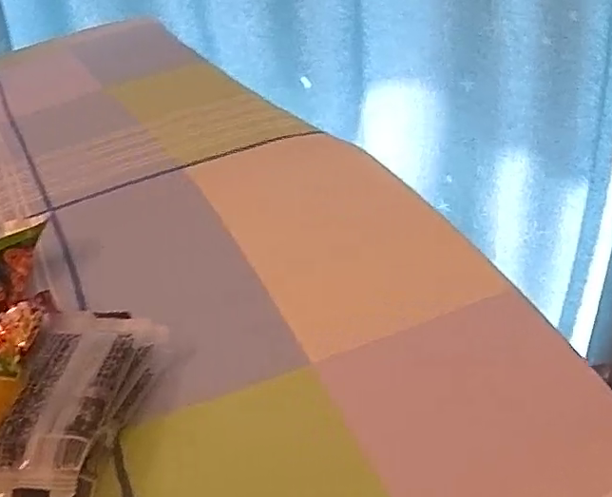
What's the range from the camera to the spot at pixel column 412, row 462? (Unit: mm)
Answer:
That's 224 mm.
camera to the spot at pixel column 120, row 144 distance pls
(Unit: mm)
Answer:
That's 436 mm.
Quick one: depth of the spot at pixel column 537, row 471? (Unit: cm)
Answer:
It's 21.7 cm away.
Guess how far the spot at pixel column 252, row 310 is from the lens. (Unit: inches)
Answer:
Somewhere near 11.5 in.
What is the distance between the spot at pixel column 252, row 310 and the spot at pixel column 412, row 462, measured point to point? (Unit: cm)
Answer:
Just about 10.0 cm.
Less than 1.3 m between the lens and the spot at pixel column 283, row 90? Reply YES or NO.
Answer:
YES.
